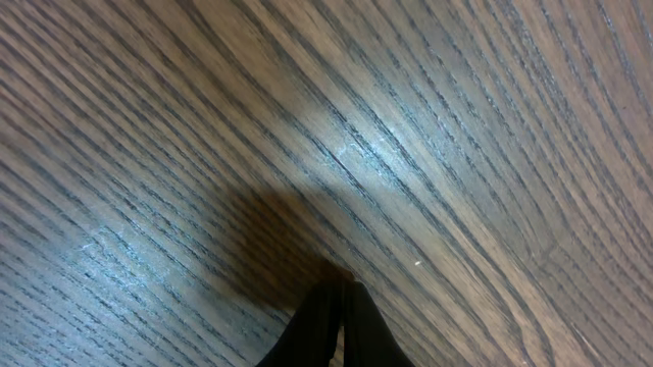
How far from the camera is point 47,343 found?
0.087 m

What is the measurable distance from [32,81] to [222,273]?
62 millimetres

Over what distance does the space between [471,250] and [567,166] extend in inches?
1.50

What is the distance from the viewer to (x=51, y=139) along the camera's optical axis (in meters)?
0.076

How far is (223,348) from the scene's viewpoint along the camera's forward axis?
3.78 inches

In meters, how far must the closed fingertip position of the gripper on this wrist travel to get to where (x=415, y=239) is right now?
0.032

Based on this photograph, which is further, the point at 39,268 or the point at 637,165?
the point at 637,165

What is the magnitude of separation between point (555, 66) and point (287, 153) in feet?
0.255

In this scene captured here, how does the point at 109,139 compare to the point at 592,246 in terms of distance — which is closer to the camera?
the point at 109,139

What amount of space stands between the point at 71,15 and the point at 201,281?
0.227ft

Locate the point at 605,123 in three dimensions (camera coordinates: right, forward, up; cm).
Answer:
(8.3, 9.8, 1.8)

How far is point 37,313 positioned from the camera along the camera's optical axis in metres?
0.085

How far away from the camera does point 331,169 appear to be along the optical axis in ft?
0.289

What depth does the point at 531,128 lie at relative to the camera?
0.309 feet

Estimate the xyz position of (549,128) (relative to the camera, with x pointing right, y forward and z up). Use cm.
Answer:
(6.4, 9.5, 1.6)

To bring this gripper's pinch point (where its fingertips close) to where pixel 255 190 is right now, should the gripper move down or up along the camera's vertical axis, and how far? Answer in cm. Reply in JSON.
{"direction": "up", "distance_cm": 3.2}

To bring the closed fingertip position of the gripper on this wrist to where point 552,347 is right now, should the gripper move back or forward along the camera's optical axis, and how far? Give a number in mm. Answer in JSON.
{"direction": "forward", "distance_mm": 21}

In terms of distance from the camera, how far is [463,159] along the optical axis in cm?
9.3

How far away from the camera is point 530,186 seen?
0.099m

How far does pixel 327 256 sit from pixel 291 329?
1.18 inches

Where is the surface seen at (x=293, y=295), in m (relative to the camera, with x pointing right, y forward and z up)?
(-0.010, 0.095, -0.032)

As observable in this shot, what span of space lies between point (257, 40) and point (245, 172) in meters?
0.032

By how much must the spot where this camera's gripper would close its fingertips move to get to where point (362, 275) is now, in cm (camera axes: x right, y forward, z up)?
(1.1, 0.2, 0.7)

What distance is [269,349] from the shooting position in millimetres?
99

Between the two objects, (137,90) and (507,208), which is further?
(507,208)
